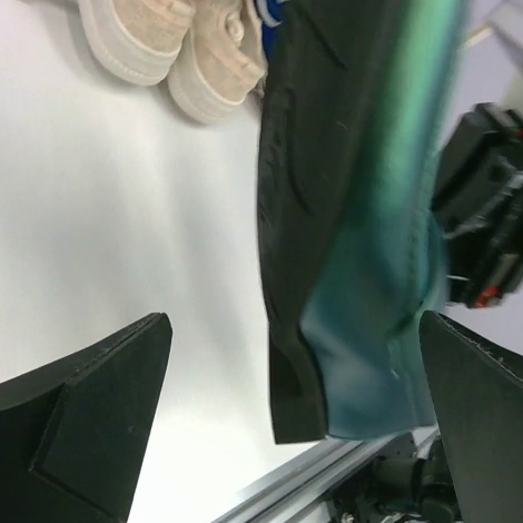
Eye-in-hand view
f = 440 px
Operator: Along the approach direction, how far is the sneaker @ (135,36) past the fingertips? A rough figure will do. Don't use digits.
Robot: Thirteen inches.
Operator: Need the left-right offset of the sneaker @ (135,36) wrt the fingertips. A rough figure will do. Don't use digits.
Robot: Left: six inches.
